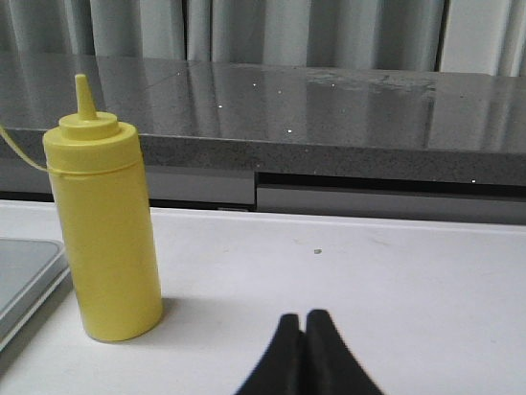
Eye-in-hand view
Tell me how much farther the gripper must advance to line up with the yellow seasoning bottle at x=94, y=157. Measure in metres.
0.20 metres
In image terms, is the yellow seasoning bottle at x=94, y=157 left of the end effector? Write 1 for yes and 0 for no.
1
